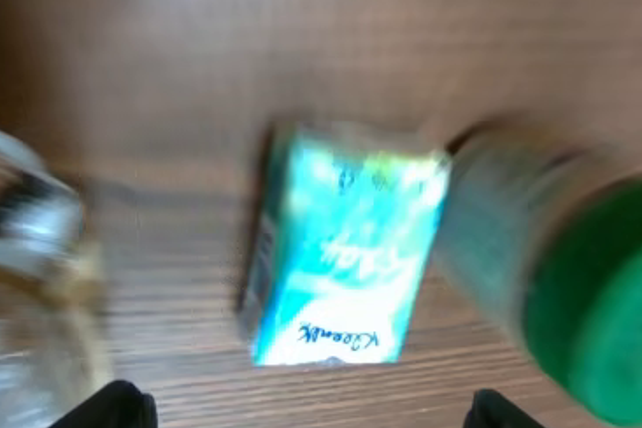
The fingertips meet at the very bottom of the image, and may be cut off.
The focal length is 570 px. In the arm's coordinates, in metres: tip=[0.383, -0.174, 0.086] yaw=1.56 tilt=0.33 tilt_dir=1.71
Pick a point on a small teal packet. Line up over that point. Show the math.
Small teal packet: pixel (356, 179)
Where the gripper would land: (205, 203)
Gap right in the image ≈ 0.039 m
Gap up in the image ≈ 0.014 m
Image right, in the arm's axes = (cos(yaw), sin(yaw)) = (cos(1.56), sin(1.56)) = (0.011, 1.000)
Image up, in the arm's axes = (-sin(yaw), cos(yaw)) = (-1.000, 0.011)
Move = gap right · image right + gap up · image up = 0.039 · (0.011, 1.000) + 0.014 · (-1.000, 0.011) = (-0.014, 0.039) m
Target = tip + move = (0.383, -0.174) + (-0.014, 0.039) = (0.369, -0.135) m
Distance to move = √((-0.014)² + 0.039²) = 0.041 m
Lined up before moving (within 0.02 m)? 0.041 ≥ 0.02, so no
